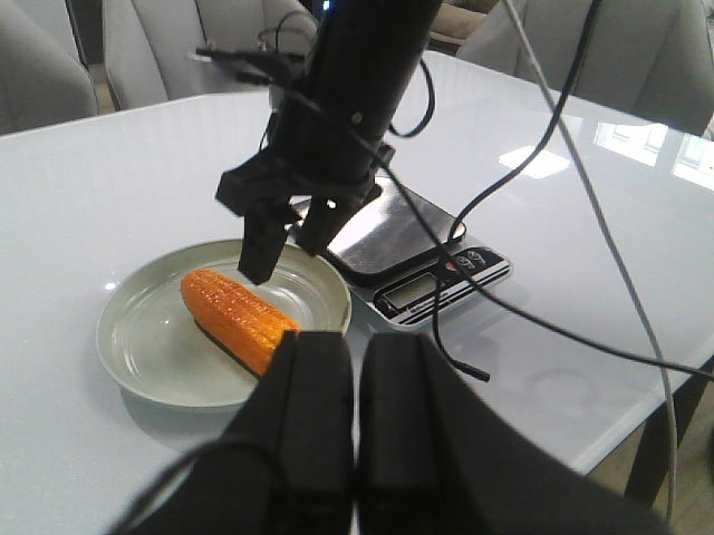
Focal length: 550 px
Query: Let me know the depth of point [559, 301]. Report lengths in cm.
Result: About 50.2 cm
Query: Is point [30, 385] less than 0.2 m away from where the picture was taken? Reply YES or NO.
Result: NO
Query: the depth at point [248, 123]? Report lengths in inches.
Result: About 32.9 in
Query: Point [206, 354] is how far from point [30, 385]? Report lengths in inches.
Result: About 5.0 in
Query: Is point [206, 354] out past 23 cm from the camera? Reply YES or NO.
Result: YES
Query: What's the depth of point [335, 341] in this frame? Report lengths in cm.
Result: About 10.6 cm
